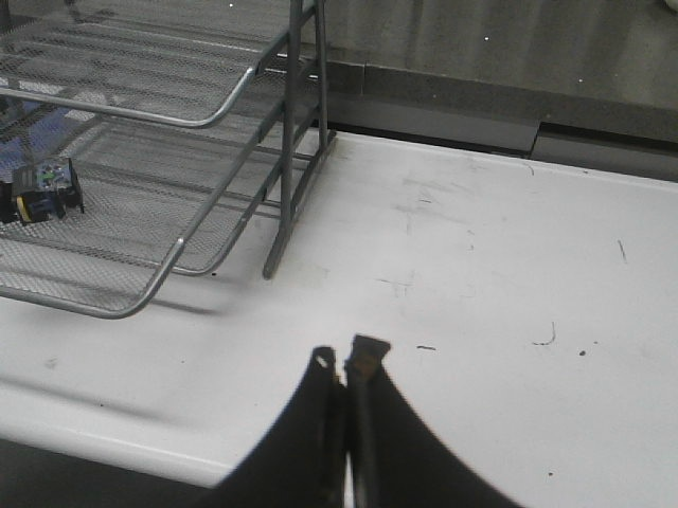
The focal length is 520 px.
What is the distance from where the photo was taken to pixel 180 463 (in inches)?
13.49

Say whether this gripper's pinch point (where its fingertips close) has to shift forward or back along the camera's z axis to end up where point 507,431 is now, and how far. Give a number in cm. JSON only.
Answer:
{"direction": "forward", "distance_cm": 25.7}

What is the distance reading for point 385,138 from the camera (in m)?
0.691

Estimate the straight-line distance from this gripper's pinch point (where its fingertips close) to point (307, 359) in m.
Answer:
0.301

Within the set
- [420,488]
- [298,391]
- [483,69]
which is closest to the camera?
[420,488]

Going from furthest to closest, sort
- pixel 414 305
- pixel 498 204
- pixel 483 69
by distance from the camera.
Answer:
pixel 483 69
pixel 498 204
pixel 414 305

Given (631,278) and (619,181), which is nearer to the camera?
(631,278)

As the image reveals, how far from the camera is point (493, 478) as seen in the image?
0.346m

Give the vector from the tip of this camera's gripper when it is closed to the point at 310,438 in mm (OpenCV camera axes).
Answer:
(-7, -3, -40)

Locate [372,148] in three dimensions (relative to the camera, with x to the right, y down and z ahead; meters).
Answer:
(0.047, -0.120, 0.670)

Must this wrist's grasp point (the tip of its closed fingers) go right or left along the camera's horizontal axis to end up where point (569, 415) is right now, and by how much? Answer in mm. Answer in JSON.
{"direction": "right", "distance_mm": 169}

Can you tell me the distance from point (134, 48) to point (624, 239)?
20.56 inches

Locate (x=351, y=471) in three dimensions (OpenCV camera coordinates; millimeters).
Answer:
(3, 45, 103)

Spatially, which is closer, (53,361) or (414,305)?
(53,361)

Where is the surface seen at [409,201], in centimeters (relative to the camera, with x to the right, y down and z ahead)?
(8.3, -4.5, 58.6)

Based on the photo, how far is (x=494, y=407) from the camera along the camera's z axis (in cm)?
38.7

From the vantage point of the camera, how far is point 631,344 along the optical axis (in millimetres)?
444

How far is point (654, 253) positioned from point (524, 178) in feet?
0.536

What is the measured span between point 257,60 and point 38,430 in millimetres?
296

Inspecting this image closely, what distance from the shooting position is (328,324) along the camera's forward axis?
17.31 inches

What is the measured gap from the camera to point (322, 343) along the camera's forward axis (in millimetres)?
424

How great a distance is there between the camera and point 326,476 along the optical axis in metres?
0.069

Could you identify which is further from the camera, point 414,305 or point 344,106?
point 344,106

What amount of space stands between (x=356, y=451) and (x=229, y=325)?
0.360 metres

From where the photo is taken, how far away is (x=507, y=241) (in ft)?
1.780

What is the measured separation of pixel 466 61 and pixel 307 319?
16.01 inches

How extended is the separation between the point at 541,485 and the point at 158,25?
1.691 ft
